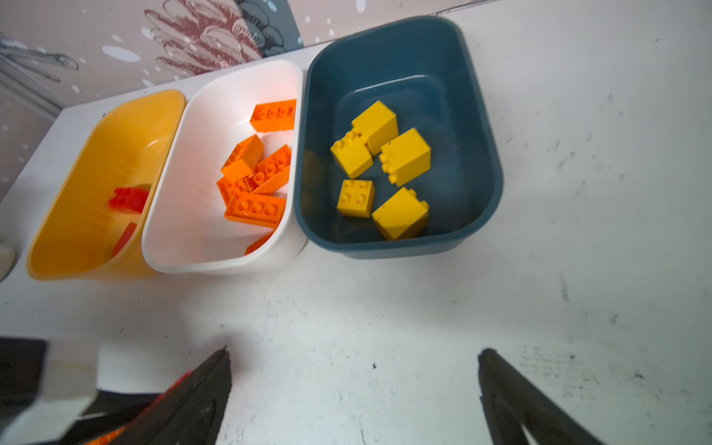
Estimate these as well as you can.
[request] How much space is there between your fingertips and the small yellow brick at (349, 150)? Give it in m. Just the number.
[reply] 0.213
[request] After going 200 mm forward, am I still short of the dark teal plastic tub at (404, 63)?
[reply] yes
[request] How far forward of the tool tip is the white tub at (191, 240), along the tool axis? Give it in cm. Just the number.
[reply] 19.2
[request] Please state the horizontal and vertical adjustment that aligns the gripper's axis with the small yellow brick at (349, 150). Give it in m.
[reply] 0.002 left, 0.027 up
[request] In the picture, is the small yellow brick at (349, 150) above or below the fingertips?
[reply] above
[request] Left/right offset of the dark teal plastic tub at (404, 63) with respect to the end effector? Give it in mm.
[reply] 64 right
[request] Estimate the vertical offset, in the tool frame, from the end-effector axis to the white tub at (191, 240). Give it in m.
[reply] 0.066 down
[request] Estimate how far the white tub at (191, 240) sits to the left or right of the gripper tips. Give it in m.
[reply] 0.189 left
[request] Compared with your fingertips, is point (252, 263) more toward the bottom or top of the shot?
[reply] top
